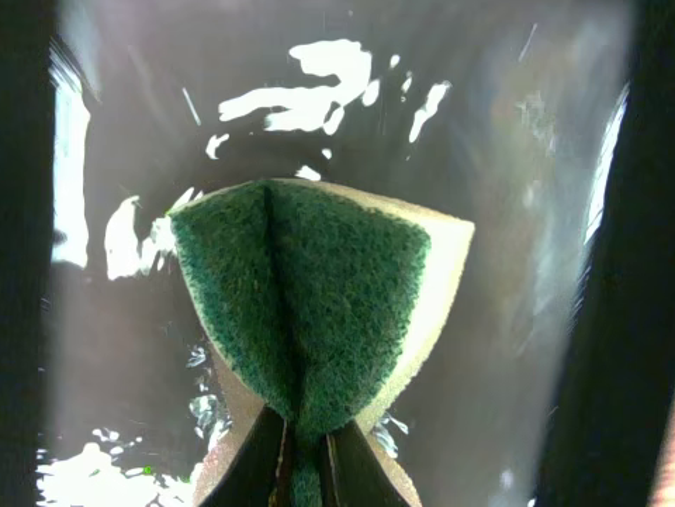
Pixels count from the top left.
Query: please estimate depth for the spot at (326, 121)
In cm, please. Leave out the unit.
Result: 14.2
